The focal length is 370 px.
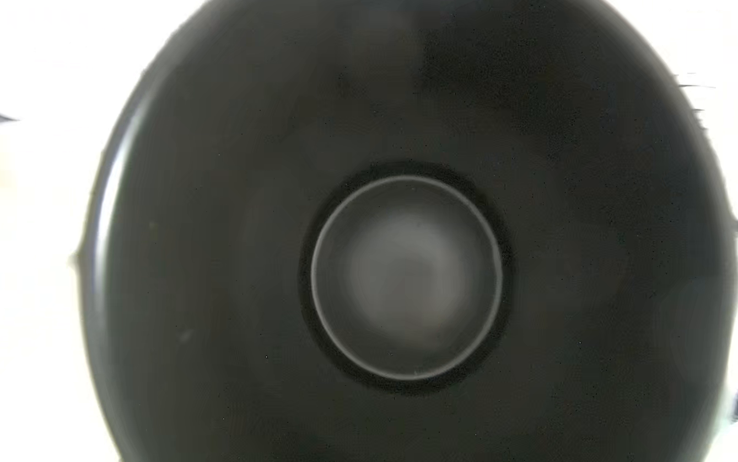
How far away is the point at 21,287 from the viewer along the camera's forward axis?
0.309 meters

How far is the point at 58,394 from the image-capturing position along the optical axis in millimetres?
282

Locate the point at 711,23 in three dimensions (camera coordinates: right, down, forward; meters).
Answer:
(0.584, -0.328, 0.631)

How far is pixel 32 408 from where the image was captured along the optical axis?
0.263 metres

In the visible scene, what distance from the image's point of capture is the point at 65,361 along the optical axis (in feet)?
0.985

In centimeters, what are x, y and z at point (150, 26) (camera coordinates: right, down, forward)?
(-25.5, -22.1, 46.5)

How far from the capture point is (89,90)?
1.564ft

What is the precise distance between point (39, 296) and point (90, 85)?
0.271m

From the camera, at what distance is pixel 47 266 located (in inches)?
12.69

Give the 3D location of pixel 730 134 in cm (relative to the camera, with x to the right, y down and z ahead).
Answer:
(59.8, -14.7, 59.9)

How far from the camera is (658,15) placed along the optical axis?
2.161 ft

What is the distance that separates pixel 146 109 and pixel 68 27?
1.598ft

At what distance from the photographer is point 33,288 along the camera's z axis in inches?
12.48

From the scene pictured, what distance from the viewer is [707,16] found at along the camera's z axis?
0.634 metres

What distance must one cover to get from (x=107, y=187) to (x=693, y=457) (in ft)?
0.327

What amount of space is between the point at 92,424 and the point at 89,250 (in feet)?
1.034
